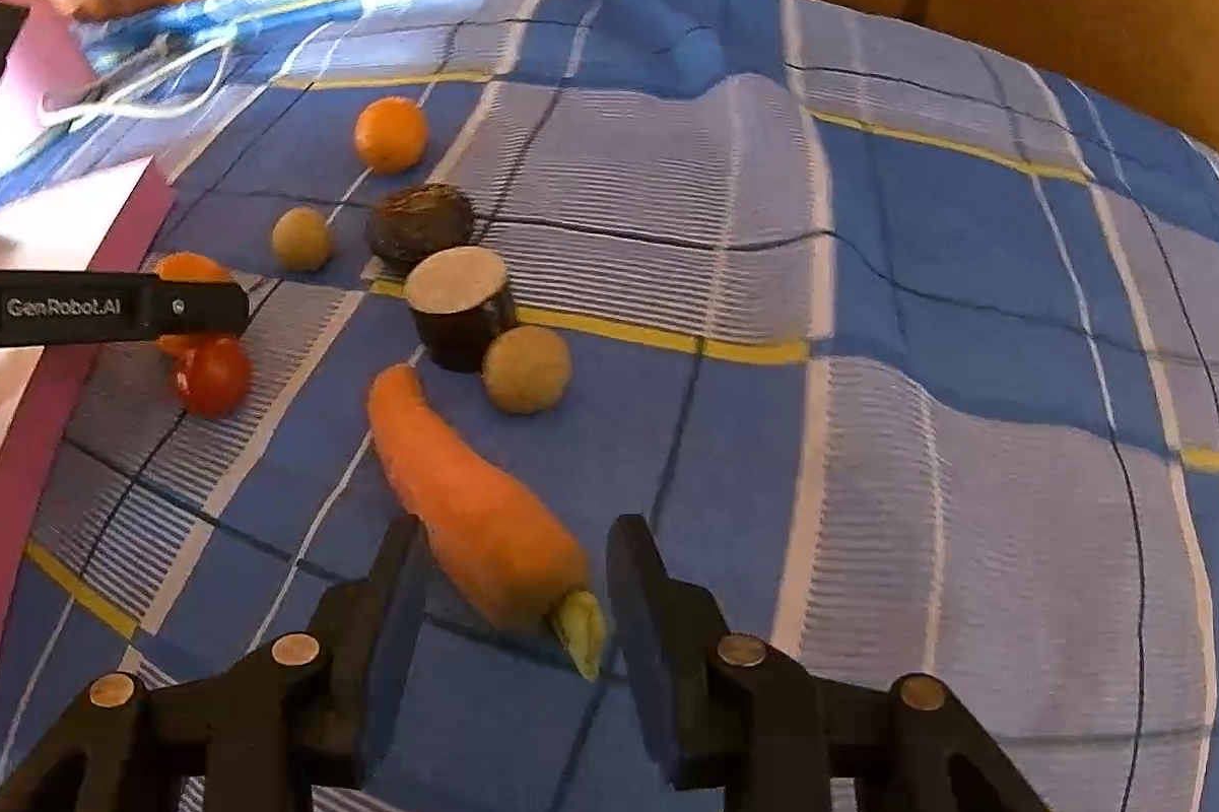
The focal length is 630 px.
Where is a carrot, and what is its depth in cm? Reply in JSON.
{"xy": [504, 551], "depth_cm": 14.0}
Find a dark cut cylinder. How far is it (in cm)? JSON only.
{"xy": [459, 294], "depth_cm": 19.7}
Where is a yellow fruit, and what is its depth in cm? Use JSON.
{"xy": [391, 130], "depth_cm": 27.3}
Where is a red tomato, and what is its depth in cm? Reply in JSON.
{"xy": [211, 377], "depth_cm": 20.3}
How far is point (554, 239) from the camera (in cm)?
24.3
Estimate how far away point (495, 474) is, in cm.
15.8
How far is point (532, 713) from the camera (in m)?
0.138
